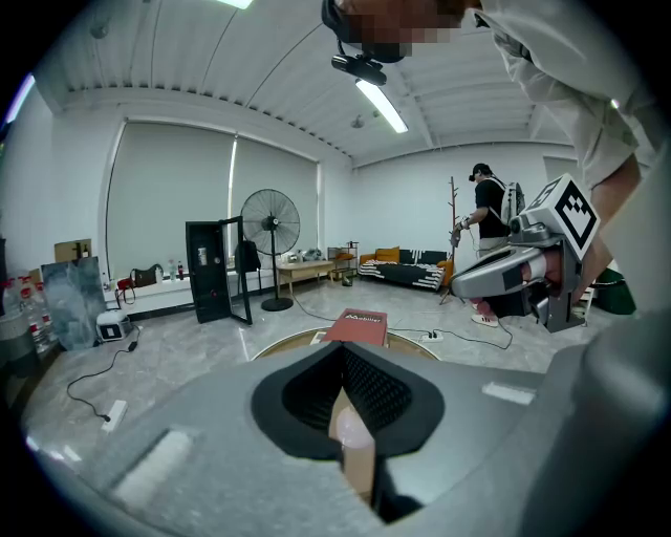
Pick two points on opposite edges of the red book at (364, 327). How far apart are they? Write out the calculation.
Real size ≈ 17.0 cm
Edge pixels: (334, 325), (386, 329)
Size in pixels = √((386 - 334)² + (329 - 325)²) = 52 px
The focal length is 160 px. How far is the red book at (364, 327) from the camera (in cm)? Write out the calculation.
Depth = focal length · real size / size in pixels = 160 · 17.0 / 52 = 52.3 cm
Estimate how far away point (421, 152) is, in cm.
259.9
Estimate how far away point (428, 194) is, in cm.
270.1
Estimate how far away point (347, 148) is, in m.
3.017
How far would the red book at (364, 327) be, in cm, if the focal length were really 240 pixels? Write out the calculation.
Depth = focal length · real size / size in pixels = 240 · 17.0 / 52 = 78.5 cm
